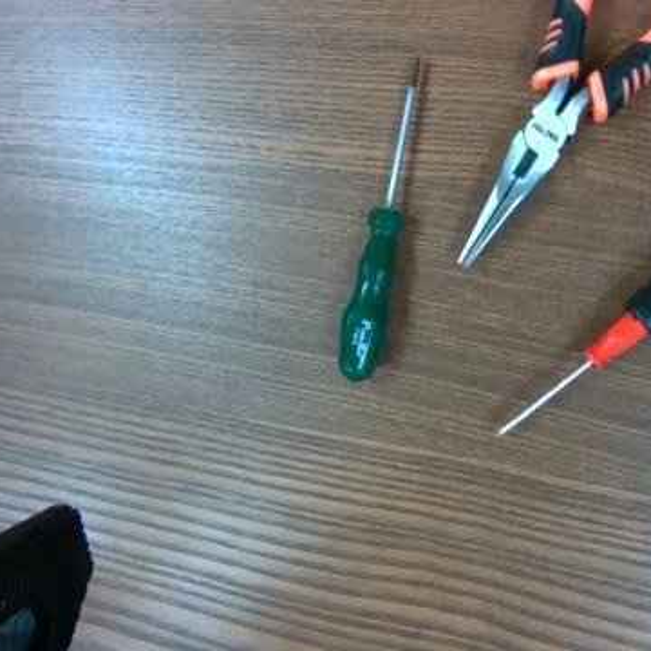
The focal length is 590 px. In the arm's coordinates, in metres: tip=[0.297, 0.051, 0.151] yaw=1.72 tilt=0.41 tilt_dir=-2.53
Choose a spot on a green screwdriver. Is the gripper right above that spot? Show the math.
Green screwdriver: at (366, 319)
Going straight down, the gripper lands at: (444, 380)
Gap right in the picture ≈ -0.031 m
Gap up in the picture ≈ 0.028 m
Picture right, in the arm's axes = (cos(yaw), sin(yaw)) = (cos(1.72), sin(1.72)) = (-0.149, 0.989)
Picture up, in the arm's axes = (-sin(yaw), cos(yaw)) = (-0.989, -0.149)
Move = gap right × picture right + gap up × picture up = -0.031 × (-0.149, 0.989) + 0.028 × (-0.989, -0.149) = (-0.023, -0.035) m
New position = tip + move = (0.297, 0.051) + (-0.023, -0.035) = (0.274, 0.016) m
Distance to move = √((-0.023)² + (-0.035)²) = 0.042 m
Lined up (within 0.02 m)? 0.042 ≥ 0.02, so no
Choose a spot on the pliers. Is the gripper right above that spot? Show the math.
Pliers: at (606, 91)
Going straight down, the gripper lands at: (444, 380)
Gap right in the picture ≈ 0.061 m
Gap up in the picture ≈ 0.115 m
Picture right, in the arm's axes = (cos(yaw), sin(yaw)) = (cos(1.72), sin(1.72)) = (-0.149, 0.989)
Picture up, in the arm's axes = (-sin(yaw), cos(yaw)) = (-0.989, -0.149)
Move = gap right × picture right + gap up × picture up = 0.061 × (-0.149, 0.989) + 0.115 × (-0.989, -0.149) = (-0.123, 0.043) m
New position = tip + move = (0.297, 0.051) + (-0.123, 0.043) = (0.174, 0.094) m
Distance to move = √((-0.123)² + 0.043²) = 0.130 m
Lined up (within 0.02 m)? 0.130 ≥ 0.02, so no
